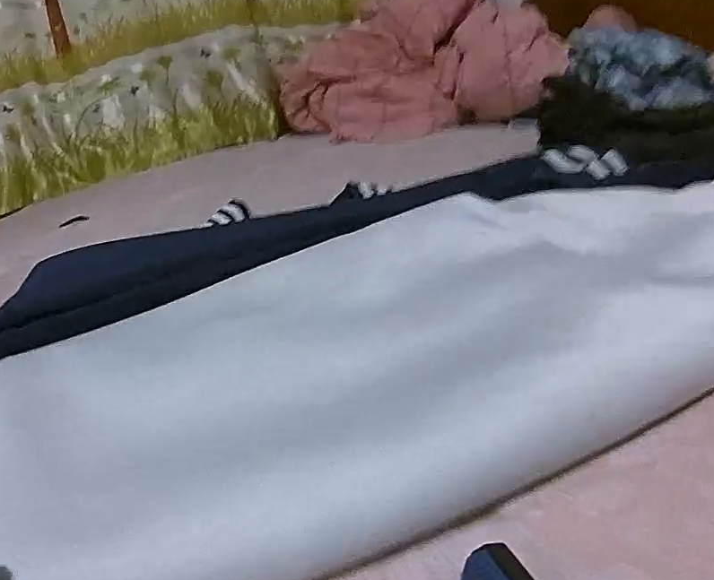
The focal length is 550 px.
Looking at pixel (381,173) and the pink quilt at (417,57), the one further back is the pink quilt at (417,57).
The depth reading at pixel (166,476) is 11.7 centimeters.
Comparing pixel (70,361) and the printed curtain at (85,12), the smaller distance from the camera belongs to pixel (70,361).
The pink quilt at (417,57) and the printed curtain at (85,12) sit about 80.3 centimeters from each other.
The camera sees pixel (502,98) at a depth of 104.0 centimeters.
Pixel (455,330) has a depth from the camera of 16.0 centimeters.
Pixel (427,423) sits 12.5 centimeters from the camera.
